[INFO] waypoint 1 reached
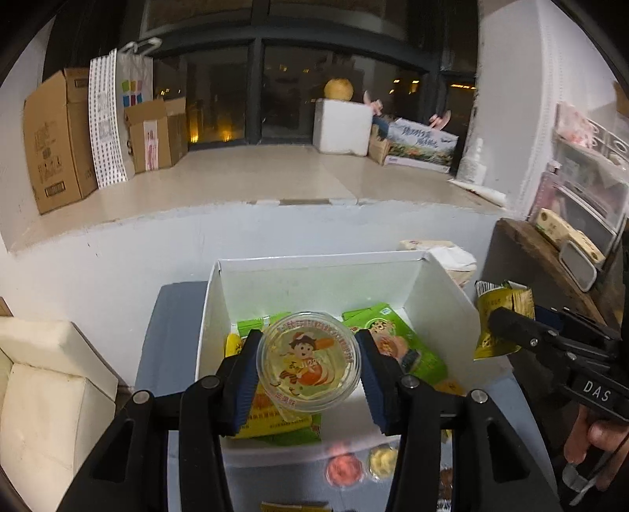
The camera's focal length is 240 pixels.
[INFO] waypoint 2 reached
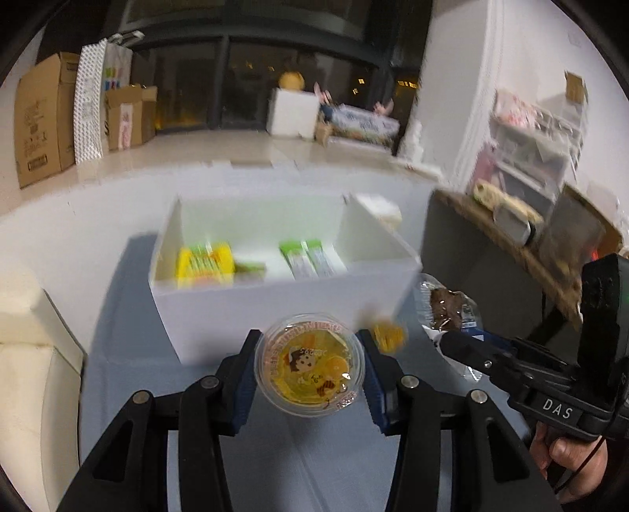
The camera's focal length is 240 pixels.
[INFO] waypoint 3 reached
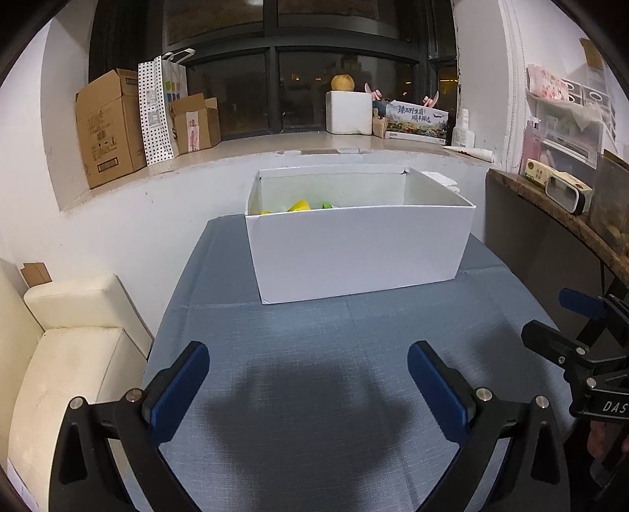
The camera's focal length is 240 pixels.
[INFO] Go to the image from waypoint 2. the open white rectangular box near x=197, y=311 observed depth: 19.5 centimetres.
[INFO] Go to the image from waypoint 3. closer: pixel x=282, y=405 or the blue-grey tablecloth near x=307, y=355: Pixel x=282, y=405.
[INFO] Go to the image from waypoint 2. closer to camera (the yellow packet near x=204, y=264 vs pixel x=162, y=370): Pixel x=162, y=370.
